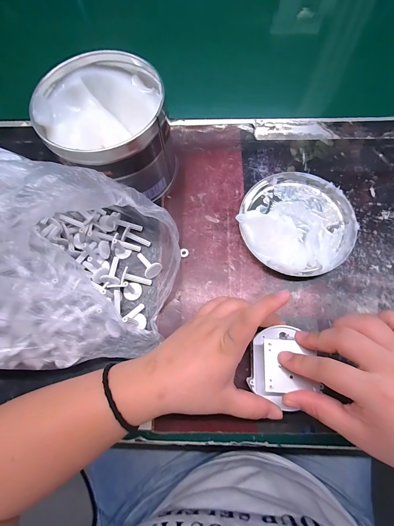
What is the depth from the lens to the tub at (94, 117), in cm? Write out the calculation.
Edges: (128, 52), (128, 186)
Actual size parallel to the image plane ~ 15.1 cm
Size in the image = 186 - 52 = 134 px
Focal length ~ 260 px
Distance = focal length * actual size / size in the image = 260 * 15.1 / 134 = 29.3 cm
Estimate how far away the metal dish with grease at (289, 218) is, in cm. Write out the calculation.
Edges: (238, 226), (359, 226)
Actual size parallel to the image plane ~ 13.7 cm
Size in the image = 359 - 238 = 121 px
Distance = focal length * actual size / size in the image = 260 * 13.7 / 121 = 29.4 cm
